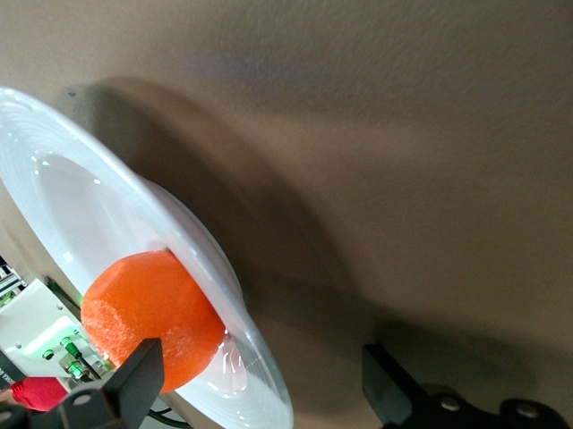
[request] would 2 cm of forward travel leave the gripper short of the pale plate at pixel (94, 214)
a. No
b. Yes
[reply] b
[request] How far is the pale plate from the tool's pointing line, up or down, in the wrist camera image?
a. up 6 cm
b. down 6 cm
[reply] a
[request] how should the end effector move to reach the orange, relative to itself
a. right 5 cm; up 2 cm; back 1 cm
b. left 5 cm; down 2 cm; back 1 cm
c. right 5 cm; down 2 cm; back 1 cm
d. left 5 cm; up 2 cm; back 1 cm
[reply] d
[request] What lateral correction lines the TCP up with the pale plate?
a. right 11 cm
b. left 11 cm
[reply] b
